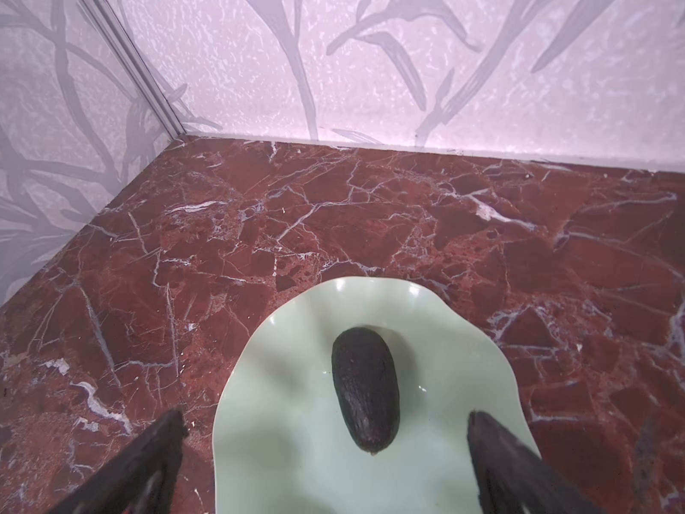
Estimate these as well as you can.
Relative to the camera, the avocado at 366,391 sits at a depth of 23 cm.
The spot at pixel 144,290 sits 40 cm from the camera.
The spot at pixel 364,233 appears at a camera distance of 39 cm.
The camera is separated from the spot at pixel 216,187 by 52 cm.
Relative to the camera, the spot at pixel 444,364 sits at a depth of 25 cm.
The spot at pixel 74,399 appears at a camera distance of 32 cm.
